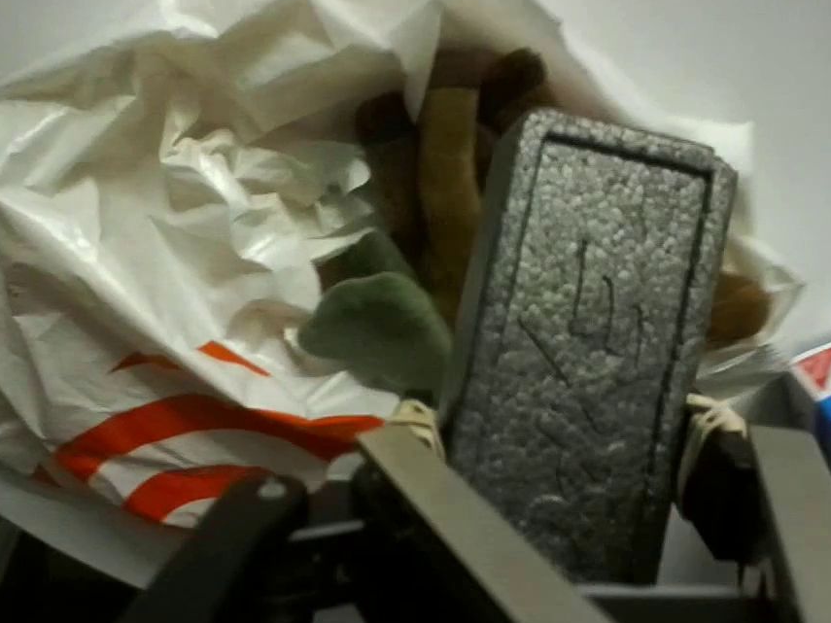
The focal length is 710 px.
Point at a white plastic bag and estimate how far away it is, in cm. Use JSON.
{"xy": [167, 171], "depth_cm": 31.0}
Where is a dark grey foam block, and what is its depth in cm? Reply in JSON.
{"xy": [607, 195], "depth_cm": 15.3}
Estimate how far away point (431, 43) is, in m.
0.29
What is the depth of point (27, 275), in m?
0.31
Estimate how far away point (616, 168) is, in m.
0.15
